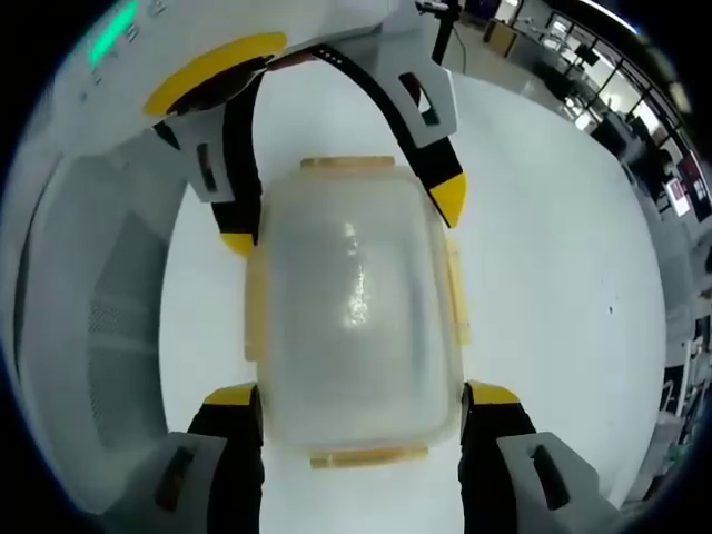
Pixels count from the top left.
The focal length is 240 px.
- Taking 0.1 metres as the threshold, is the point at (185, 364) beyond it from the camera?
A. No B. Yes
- B
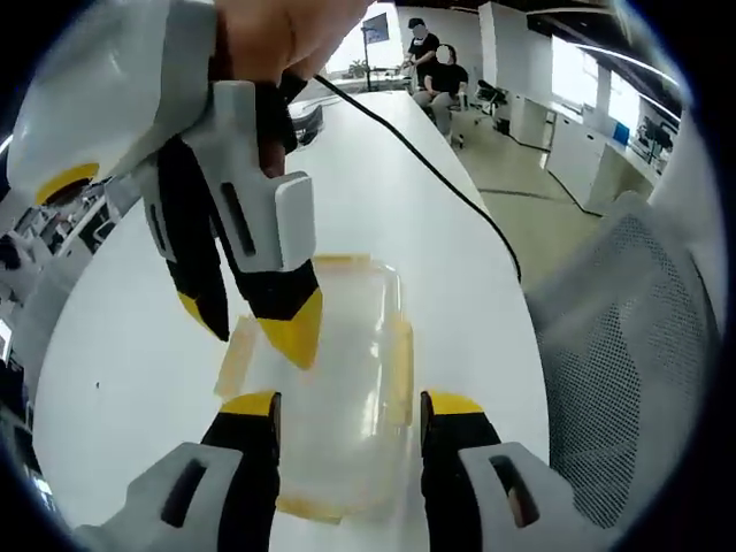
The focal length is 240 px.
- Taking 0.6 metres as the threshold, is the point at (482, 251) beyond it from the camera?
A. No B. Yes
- A
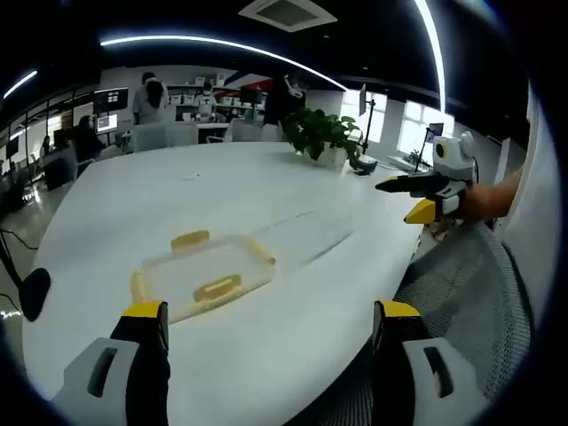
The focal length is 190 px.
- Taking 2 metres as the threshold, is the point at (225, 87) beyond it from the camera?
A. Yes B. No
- A
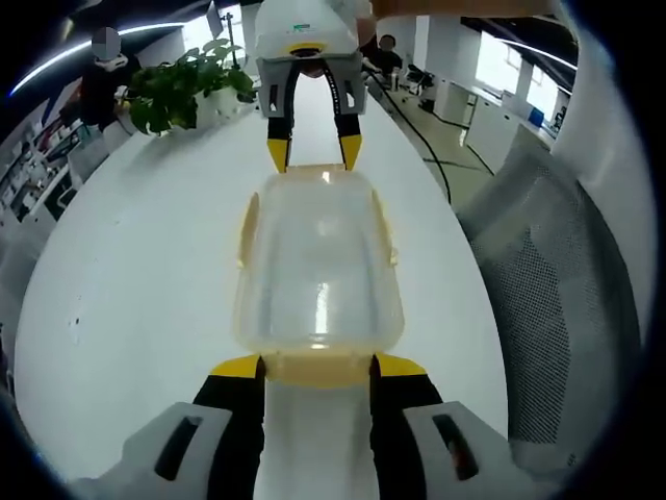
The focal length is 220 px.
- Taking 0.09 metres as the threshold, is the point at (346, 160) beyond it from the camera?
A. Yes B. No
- A
